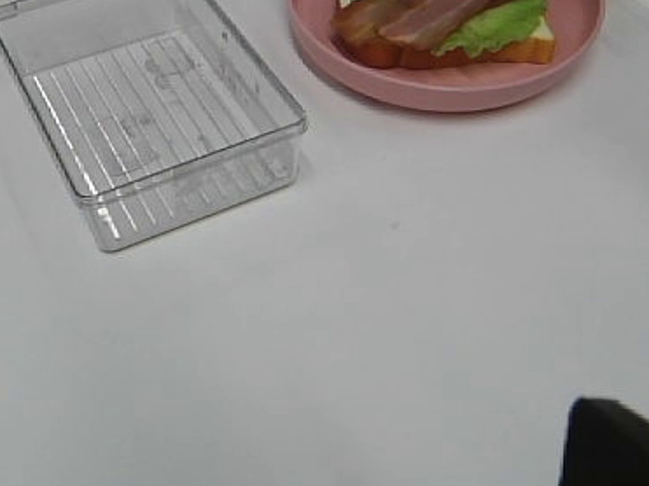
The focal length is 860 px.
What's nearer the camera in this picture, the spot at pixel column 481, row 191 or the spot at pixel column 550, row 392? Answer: spot at pixel column 550, row 392
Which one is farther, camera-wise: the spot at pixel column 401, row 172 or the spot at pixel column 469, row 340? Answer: spot at pixel column 401, row 172
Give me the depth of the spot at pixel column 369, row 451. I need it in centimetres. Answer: 39.1
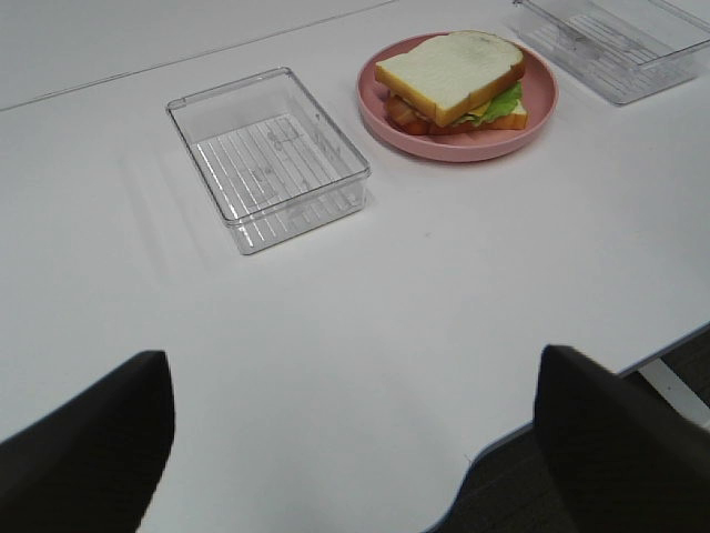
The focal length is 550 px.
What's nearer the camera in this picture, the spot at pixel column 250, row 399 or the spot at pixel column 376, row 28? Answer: spot at pixel column 250, row 399
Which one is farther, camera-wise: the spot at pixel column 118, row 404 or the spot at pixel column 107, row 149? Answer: spot at pixel column 107, row 149
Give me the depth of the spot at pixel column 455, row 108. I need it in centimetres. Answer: 51.0
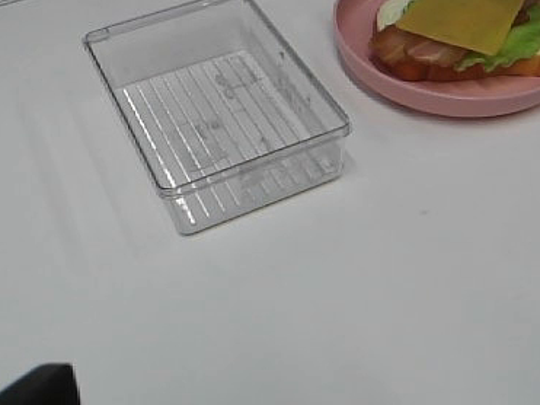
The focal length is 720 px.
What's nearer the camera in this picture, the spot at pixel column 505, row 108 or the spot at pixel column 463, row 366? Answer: spot at pixel column 463, row 366
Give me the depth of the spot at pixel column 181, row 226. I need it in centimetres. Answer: 47.4
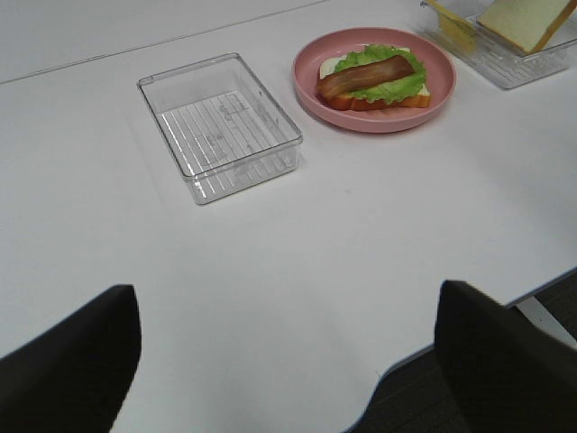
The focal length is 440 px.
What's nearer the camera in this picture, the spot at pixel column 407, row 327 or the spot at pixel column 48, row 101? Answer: spot at pixel column 407, row 327
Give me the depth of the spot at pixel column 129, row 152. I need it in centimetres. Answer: 52.9
